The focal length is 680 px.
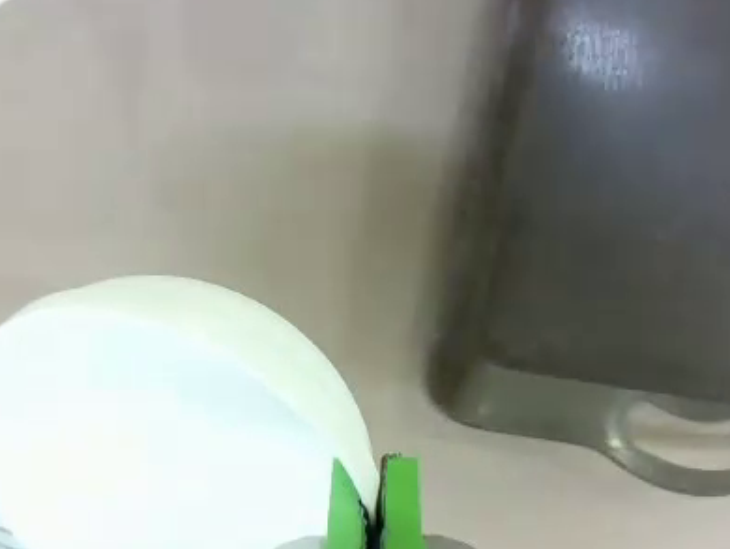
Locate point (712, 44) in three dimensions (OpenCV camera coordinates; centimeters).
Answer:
(13.6, -9.2, 23.4)

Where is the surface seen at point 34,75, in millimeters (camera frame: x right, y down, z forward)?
(-146, -89, 269)

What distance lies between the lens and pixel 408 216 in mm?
283

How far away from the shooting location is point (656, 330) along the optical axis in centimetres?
29.1

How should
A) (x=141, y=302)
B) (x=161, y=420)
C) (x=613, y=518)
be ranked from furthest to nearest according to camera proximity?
(x=613, y=518) → (x=161, y=420) → (x=141, y=302)

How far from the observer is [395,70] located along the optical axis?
25.7cm

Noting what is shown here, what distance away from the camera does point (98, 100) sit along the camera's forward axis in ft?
0.89

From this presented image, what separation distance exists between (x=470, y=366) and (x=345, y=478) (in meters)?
0.18

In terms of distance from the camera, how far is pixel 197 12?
0.831 ft

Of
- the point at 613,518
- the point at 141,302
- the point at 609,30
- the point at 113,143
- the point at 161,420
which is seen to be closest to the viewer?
the point at 141,302

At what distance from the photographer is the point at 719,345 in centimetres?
29.1

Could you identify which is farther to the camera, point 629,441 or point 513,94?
point 629,441

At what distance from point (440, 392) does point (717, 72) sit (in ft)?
0.58

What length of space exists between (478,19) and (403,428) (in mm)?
194

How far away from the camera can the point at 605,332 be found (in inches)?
11.59

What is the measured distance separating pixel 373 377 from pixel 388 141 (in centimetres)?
11.3

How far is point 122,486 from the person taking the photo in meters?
0.17

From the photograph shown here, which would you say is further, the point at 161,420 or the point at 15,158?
the point at 15,158

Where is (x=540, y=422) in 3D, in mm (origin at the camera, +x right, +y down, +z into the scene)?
(79, 66, 295)

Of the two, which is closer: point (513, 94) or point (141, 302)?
point (141, 302)

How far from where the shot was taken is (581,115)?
25.3cm

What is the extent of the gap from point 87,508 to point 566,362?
8.61 inches

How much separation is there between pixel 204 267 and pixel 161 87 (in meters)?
0.08
